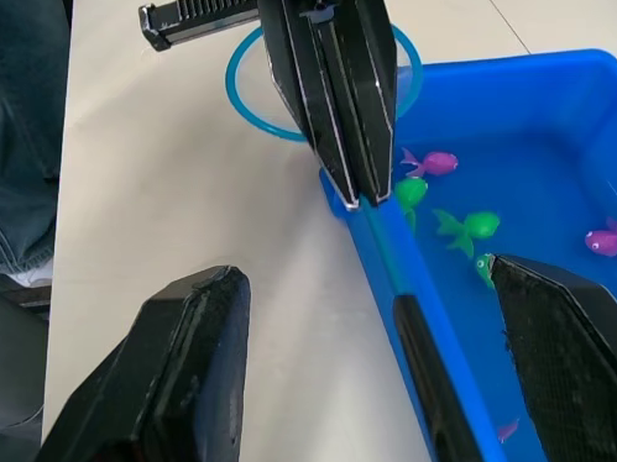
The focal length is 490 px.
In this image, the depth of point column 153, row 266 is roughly 11 inches.
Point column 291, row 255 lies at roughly 11 inches from the camera.
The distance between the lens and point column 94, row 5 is 17 inches.
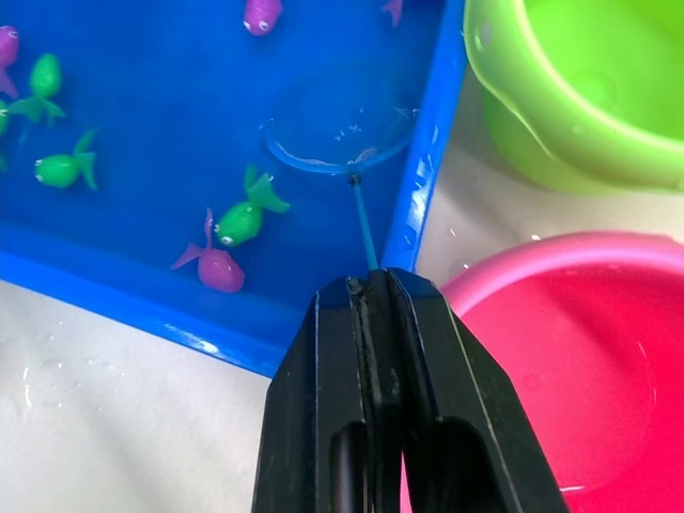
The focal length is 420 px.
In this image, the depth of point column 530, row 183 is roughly 7 inches.
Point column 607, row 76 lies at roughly 7 inches from the camera.
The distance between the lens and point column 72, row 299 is 6 inches.
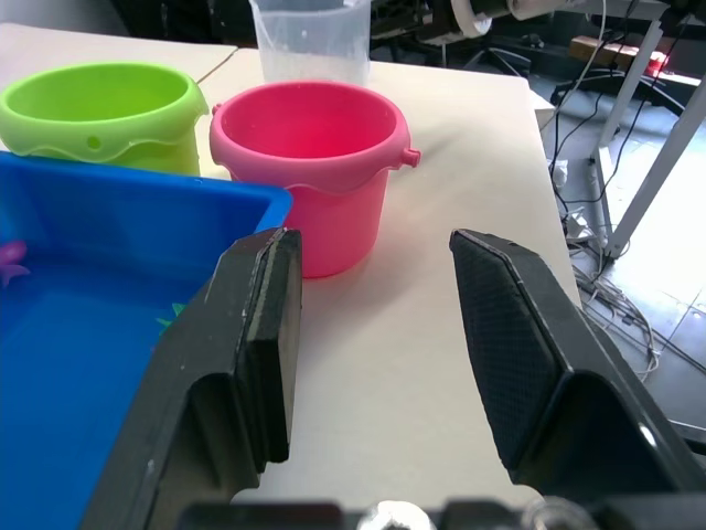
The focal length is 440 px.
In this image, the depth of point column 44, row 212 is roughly 10 inches.
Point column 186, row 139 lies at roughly 10 inches from the camera.
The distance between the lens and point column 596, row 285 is 43 inches.
